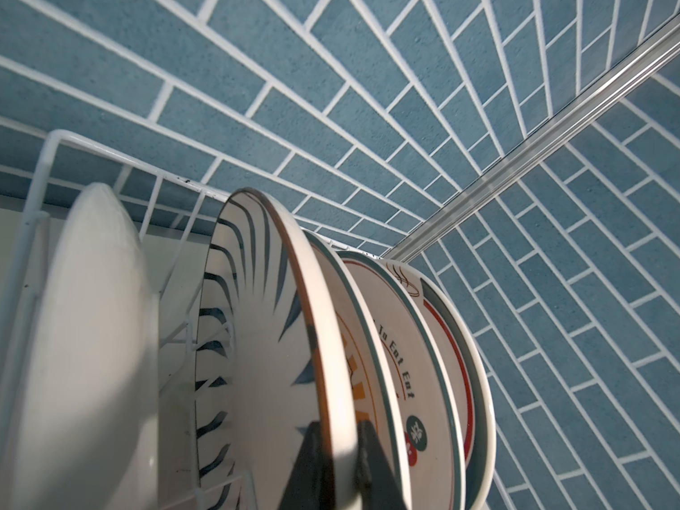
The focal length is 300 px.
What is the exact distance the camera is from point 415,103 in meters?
0.351

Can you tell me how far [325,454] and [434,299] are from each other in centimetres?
15.9

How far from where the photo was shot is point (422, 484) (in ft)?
0.556

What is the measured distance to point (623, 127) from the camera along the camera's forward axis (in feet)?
1.526

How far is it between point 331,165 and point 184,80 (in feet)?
0.586

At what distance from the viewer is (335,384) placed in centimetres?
8.2

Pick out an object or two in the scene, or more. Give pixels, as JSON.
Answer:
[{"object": "striped plate", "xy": [262, 354]}]

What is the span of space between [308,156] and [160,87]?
0.153m

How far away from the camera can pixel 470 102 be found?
38.8 centimetres

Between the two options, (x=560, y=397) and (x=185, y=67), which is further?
(x=560, y=397)

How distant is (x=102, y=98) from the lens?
221 millimetres

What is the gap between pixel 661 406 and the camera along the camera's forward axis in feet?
1.309

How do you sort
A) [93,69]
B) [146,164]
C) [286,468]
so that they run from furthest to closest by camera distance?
[146,164] → [93,69] → [286,468]

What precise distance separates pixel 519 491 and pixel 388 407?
1.816ft

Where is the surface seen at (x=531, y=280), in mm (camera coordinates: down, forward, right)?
(41, 508, 319)

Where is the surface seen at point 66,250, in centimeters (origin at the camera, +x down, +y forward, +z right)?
(-0.1, 7.9, -7.2)

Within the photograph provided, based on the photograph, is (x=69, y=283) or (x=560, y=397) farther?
(x=560, y=397)

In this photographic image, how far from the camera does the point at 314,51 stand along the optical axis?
0.257 meters
